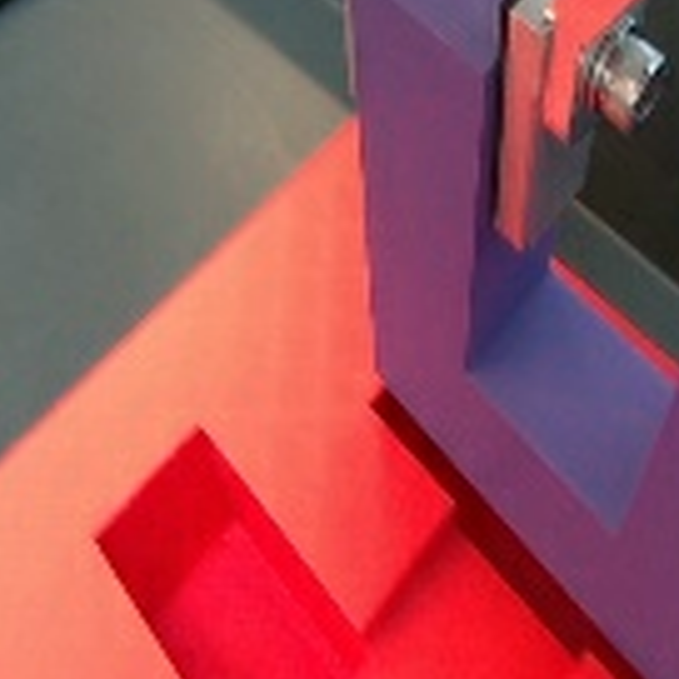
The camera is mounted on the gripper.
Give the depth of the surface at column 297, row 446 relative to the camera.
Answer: 0.209 m
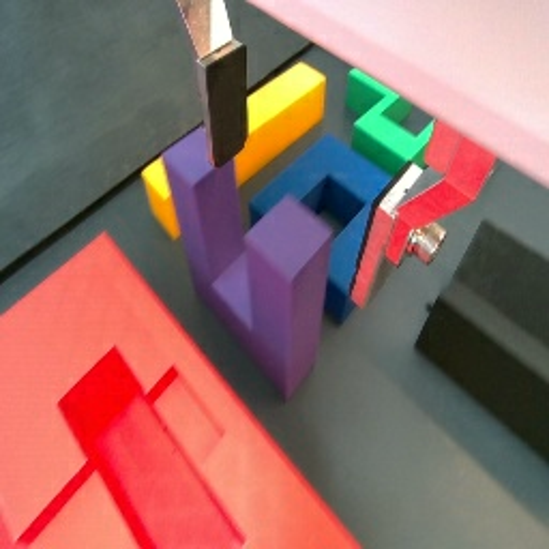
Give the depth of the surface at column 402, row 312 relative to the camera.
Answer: 0.254 m
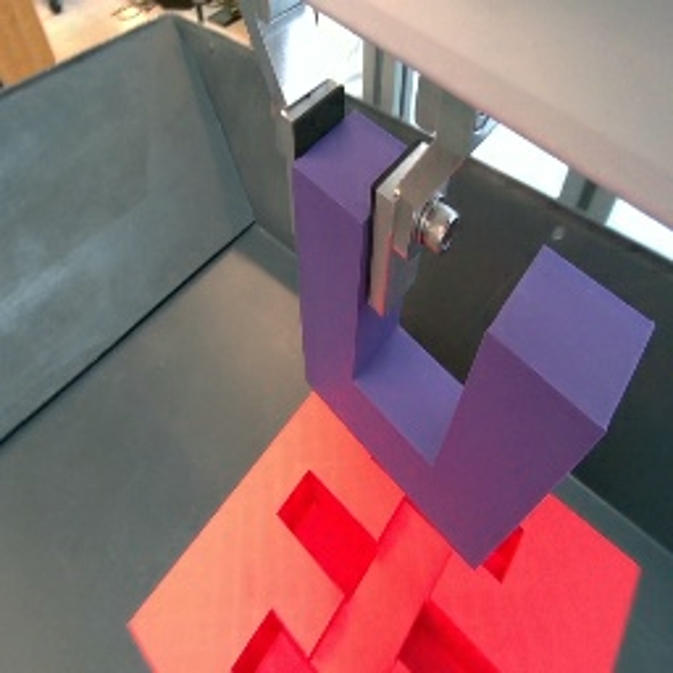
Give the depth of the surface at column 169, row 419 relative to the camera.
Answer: 0.385 m
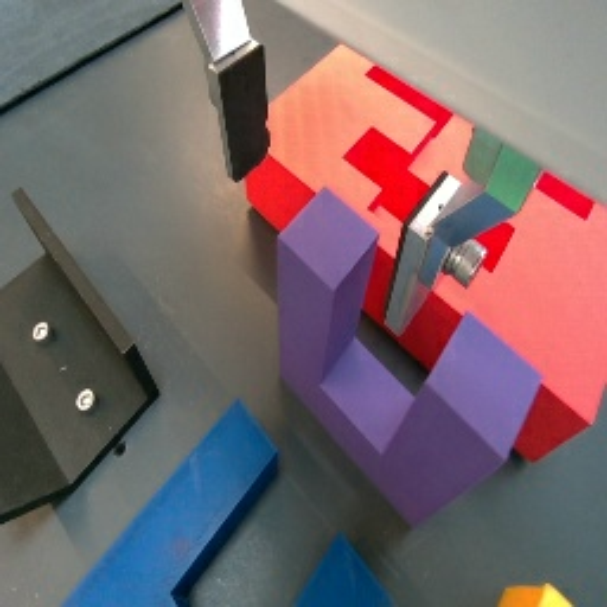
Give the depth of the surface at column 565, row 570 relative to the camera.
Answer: 0.191 m
